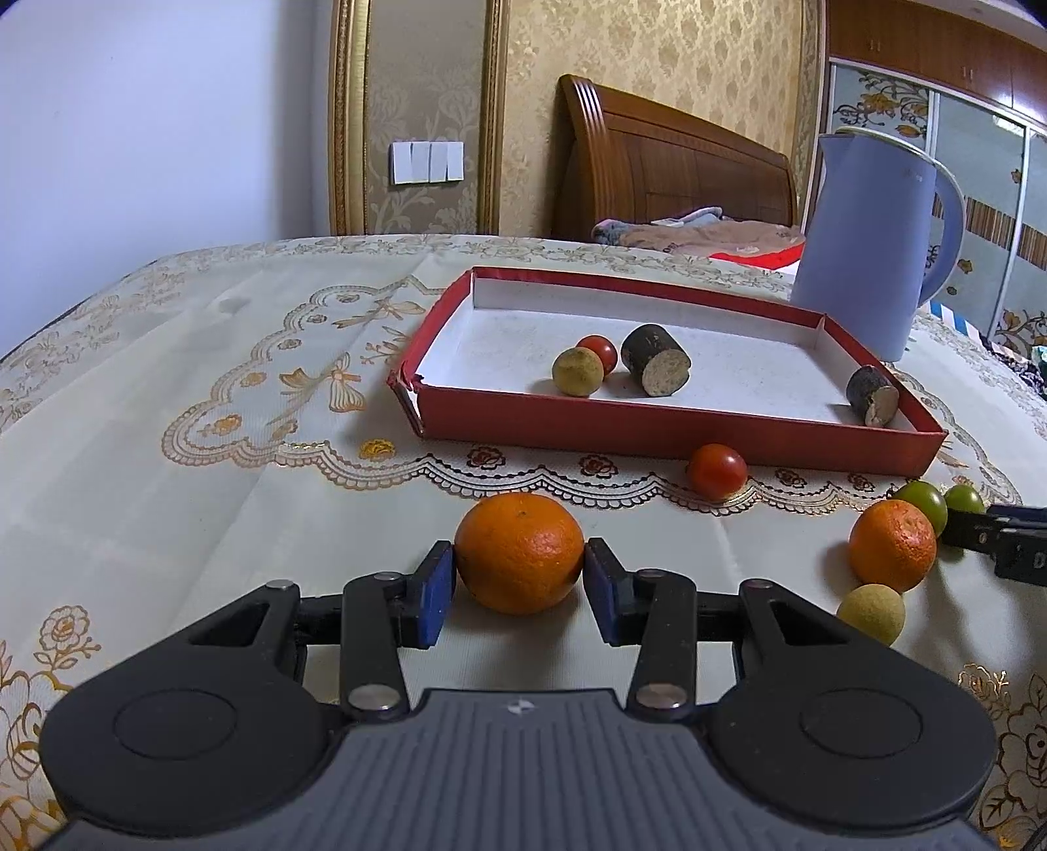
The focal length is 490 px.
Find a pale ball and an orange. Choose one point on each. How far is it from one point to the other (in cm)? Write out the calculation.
Pale ball: at (871, 614), depth ≈ 13.6 cm
Orange: at (519, 554), depth ≈ 13.8 cm
Gap across the image ≈ 13.2 cm
Depth gap = 13.8 - 13.6 = 0.2 cm
Distance = √(gap across the image² + depth gap²) = √(13.2² + 0.2²) = 13.2 cm
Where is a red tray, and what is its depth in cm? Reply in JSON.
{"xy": [655, 429], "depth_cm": 22.4}
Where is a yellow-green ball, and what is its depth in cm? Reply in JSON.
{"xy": [578, 372], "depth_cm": 26.9}
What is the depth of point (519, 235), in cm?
121.1
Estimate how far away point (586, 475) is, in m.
0.226
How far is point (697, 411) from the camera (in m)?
0.214
